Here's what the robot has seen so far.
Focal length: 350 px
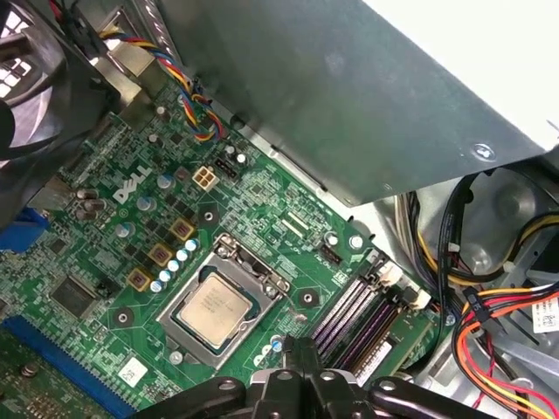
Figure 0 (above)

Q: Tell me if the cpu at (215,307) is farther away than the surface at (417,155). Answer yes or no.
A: yes
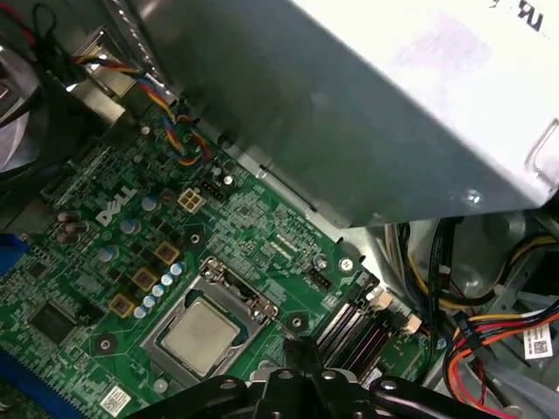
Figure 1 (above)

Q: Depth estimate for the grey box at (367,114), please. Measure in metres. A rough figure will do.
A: approx. 0.08 metres
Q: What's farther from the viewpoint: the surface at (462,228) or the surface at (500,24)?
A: the surface at (462,228)
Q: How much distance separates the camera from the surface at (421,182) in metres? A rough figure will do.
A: approx. 0.09 metres
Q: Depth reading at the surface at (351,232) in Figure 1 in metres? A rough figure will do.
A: approx. 0.22 metres
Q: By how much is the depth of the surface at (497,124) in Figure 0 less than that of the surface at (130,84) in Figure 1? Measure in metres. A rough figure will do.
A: 0.10 metres
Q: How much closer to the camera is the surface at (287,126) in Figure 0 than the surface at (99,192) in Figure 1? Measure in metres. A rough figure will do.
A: 0.03 metres
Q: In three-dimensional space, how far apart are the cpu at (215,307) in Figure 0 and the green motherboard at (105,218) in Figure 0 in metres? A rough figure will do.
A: approx. 0.08 metres
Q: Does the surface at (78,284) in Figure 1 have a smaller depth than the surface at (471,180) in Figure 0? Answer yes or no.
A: yes
